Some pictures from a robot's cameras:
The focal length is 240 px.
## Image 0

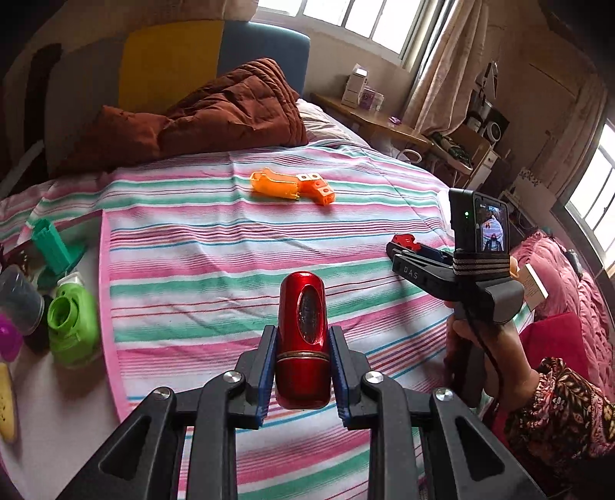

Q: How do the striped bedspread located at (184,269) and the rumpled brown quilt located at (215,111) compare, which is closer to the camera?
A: the striped bedspread
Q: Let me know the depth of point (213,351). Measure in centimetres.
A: 16.4 cm
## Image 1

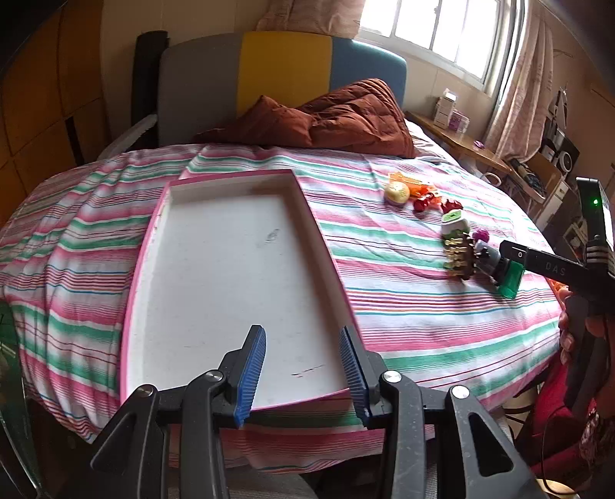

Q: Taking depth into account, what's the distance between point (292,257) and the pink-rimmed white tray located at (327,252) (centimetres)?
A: 4.3 cm
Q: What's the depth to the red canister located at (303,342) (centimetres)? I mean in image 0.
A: 10.1 cm
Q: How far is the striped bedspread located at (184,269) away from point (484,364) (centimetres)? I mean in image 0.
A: 30.9 cm
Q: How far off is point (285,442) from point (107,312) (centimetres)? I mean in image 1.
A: 21.5 cm
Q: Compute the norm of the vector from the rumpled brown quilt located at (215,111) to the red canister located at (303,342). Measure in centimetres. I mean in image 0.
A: 41.8 cm
